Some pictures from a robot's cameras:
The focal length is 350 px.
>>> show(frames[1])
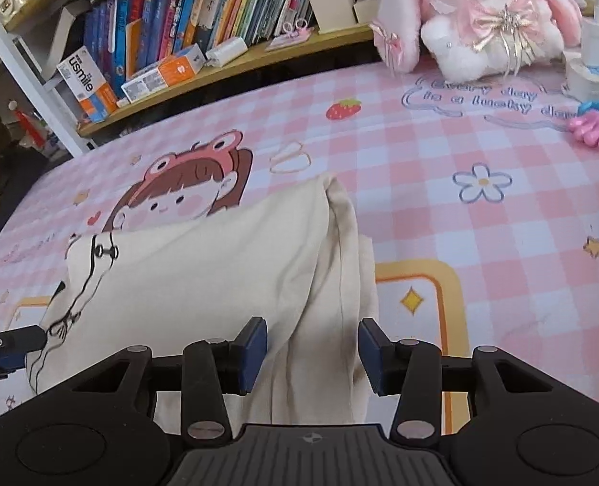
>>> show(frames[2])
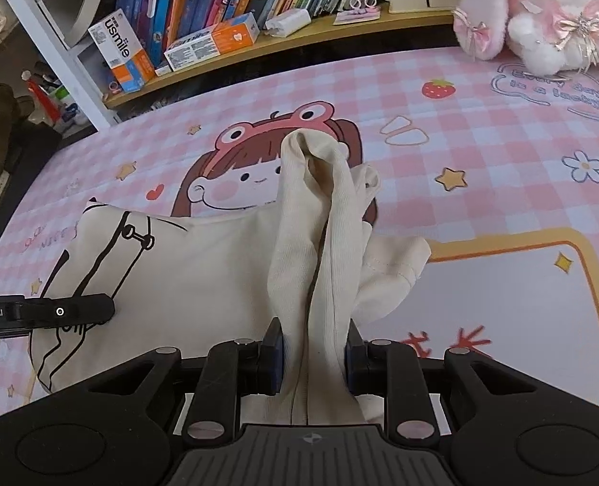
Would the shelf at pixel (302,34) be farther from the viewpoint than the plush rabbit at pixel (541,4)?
Yes.

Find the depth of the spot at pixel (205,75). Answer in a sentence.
In camera coordinates, the spot at pixel (205,75) has a depth of 52.0 centimeters.

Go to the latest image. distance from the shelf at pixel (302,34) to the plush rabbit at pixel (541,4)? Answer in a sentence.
A straight line from the shelf at pixel (302,34) to the plush rabbit at pixel (541,4) would be 31.8 centimeters long.

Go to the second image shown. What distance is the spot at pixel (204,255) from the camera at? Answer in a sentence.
Seen from the camera, the spot at pixel (204,255) lies at a depth of 20.3 centimeters.

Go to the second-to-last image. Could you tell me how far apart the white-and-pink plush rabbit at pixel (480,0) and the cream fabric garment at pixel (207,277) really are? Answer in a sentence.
The white-and-pink plush rabbit at pixel (480,0) and the cream fabric garment at pixel (207,277) are 33.7 centimeters apart.

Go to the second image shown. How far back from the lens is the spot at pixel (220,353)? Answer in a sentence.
The camera depth at the spot at pixel (220,353) is 8.9 centimeters.

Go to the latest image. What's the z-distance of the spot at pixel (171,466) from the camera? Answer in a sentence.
Relative to the camera, the spot at pixel (171,466) sits at a depth of 4.7 centimeters.

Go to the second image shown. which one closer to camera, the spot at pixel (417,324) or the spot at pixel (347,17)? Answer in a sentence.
In the depth comparison of the spot at pixel (417,324) and the spot at pixel (347,17), the closer one is the spot at pixel (417,324).

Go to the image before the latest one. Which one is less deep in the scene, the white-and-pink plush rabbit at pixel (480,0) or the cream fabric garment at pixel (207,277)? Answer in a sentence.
Out of the white-and-pink plush rabbit at pixel (480,0) and the cream fabric garment at pixel (207,277), closest to the camera is the cream fabric garment.

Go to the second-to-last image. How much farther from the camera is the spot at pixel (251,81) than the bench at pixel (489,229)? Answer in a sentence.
With the bench at pixel (489,229) set to zero depth, the spot at pixel (251,81) sits at 28.1 centimeters.

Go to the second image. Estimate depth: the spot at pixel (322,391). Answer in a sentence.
From where the picture was taken, the spot at pixel (322,391) is about 11.9 centimeters away.

